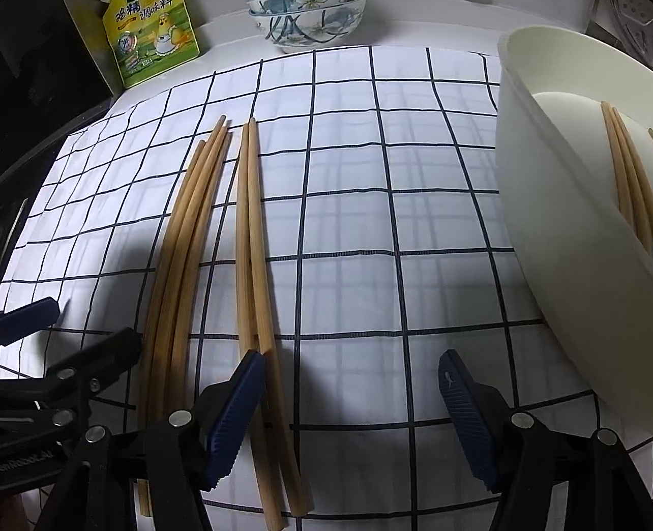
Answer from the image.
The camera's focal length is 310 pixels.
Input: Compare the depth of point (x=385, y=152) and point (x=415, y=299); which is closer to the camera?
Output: Point (x=415, y=299).
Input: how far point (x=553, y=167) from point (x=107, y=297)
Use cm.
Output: Approx. 22.5 centimeters.
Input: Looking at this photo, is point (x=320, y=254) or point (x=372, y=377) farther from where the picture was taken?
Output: Point (x=320, y=254).
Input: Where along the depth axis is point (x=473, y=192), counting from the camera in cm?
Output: Approx. 15.7 centimeters.
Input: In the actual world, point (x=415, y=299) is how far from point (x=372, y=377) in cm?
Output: Approx. 3.9 centimeters.
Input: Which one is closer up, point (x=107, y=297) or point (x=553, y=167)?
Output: Point (x=553, y=167).
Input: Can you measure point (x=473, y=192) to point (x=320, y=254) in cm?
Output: Approx. 9.1 centimeters.
